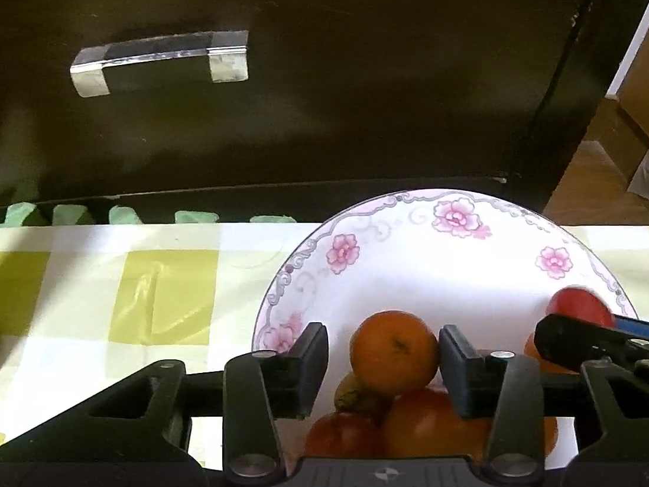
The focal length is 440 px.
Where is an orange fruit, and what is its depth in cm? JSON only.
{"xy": [395, 351], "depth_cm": 14.8}
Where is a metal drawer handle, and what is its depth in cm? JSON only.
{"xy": [211, 53], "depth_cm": 18.2}
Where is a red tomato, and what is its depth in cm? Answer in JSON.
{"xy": [572, 301], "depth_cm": 17.1}
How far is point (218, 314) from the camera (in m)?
0.21
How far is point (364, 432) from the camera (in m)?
0.15
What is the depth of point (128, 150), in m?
0.23
